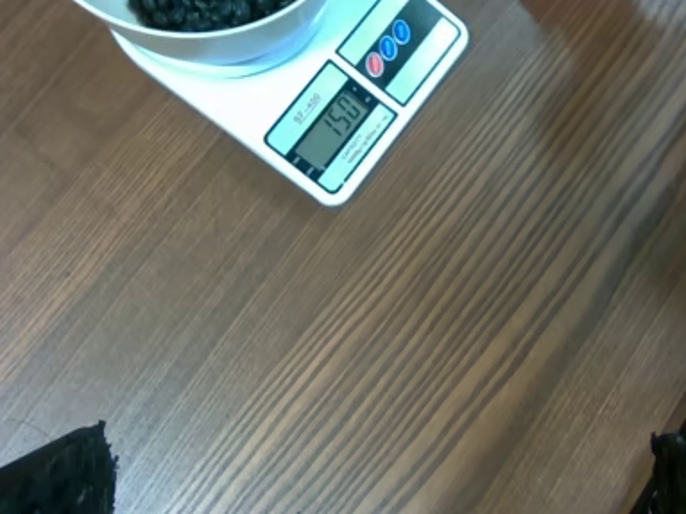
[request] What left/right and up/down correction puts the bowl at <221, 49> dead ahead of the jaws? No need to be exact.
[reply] 3 in to the left and 2 in up
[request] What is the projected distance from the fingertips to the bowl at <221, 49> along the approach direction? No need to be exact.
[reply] around 9 in
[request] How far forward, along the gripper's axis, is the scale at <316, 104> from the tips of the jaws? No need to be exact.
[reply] around 11 in
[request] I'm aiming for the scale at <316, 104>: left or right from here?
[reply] left
